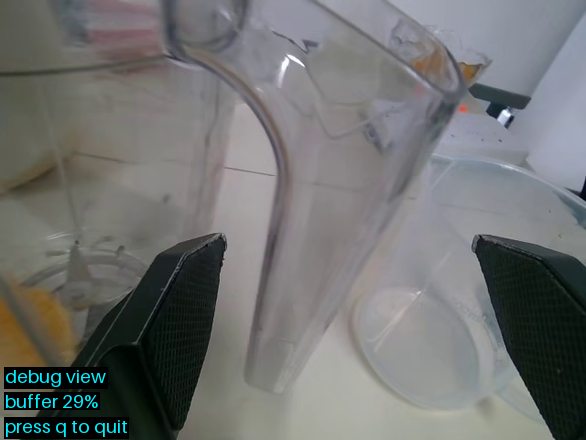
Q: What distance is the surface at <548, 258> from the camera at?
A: The depth of the surface at <548, 258> is 7.3 centimeters.
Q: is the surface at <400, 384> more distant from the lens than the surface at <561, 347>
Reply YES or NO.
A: YES.
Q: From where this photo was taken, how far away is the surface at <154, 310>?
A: The scene depth at the surface at <154, 310> is 6.1 centimeters.
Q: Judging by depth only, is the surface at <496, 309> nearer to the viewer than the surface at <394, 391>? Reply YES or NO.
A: YES.
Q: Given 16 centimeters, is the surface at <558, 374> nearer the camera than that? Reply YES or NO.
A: YES.
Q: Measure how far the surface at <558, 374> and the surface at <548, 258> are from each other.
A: Straight-line distance, the surface at <558, 374> to the surface at <548, 258>: 2.2 centimeters.
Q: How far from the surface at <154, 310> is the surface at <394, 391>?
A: The distance separating the surface at <394, 391> and the surface at <154, 310> is roughly 17.0 centimeters.
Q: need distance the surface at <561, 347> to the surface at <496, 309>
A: The distance from the surface at <561, 347> to the surface at <496, 309> is 2.2 centimeters.
